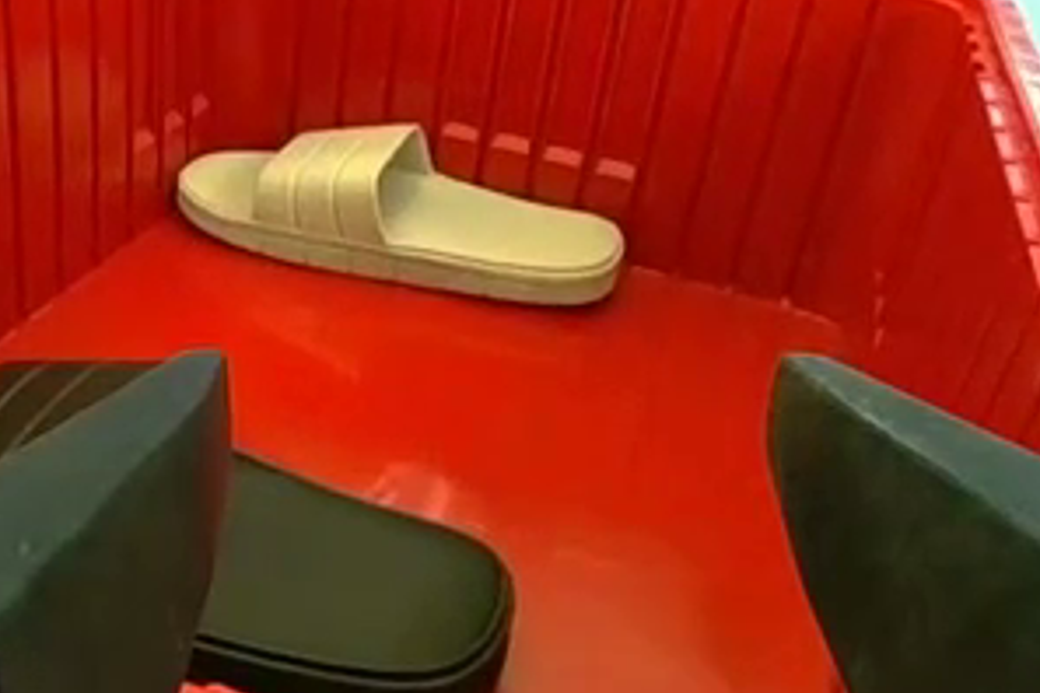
Measure the beige slide at x=337, y=201 for me, longest side. [centimeters] Number only.
25.2
